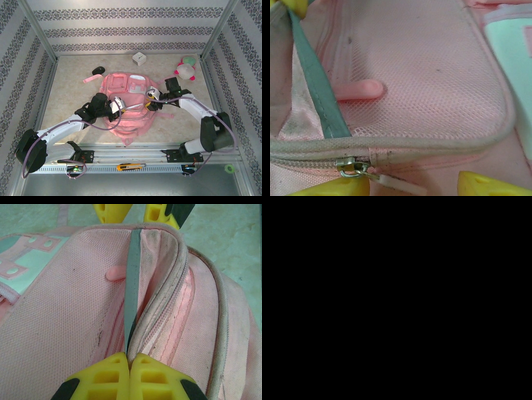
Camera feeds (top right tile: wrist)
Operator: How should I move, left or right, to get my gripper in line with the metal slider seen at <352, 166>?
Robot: left
